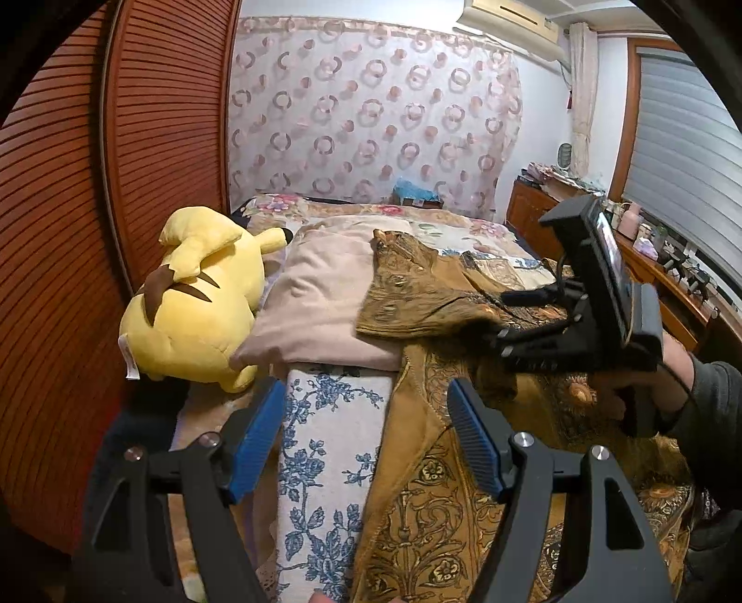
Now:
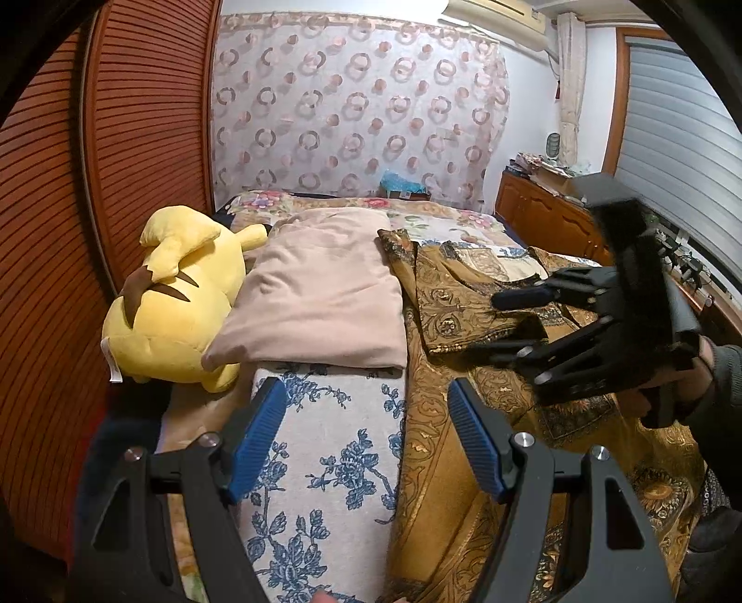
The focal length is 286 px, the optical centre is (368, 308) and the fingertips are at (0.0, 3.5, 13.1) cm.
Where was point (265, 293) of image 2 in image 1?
[297, 297]
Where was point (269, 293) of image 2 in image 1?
[300, 297]
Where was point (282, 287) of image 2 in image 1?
[313, 291]
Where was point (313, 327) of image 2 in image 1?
[346, 331]
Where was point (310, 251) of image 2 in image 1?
[340, 257]
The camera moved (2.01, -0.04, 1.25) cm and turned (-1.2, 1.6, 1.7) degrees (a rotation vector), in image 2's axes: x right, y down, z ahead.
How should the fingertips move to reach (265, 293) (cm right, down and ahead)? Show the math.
In image 1: (297, 297)
Lens distortion: too large to triangulate
Estimated depth ≈ 25.4 cm
Right of the camera ≈ -9.6 cm
Down from the camera ≈ -1.4 cm
From the fingertips = (right, down, depth) − fingertips = (-9.6, -1.4, 25.4) − (0.0, 3.5, 13.1) = (-9.6, -4.9, 12.3) cm
Would closing now pinch that exact spot? no
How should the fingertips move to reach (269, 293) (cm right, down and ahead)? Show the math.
In image 1: (300, 297)
Lens distortion: too large to triangulate
Estimated depth ≈ 25.5 cm
Right of the camera ≈ -9.2 cm
Down from the camera ≈ -1.4 cm
From the fingertips = (right, down, depth) − fingertips = (-9.2, -1.4, 25.5) − (0.0, 3.5, 13.1) = (-9.2, -4.9, 12.4) cm
Would closing now pinch that exact spot? no
